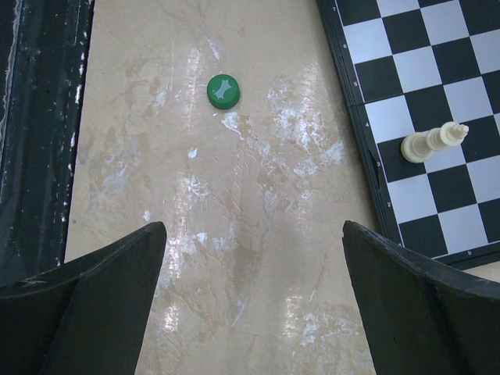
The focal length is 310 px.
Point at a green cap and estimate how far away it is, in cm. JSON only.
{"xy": [223, 89], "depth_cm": 27.4}
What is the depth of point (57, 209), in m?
0.276
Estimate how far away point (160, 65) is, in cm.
28.8
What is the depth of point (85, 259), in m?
0.097
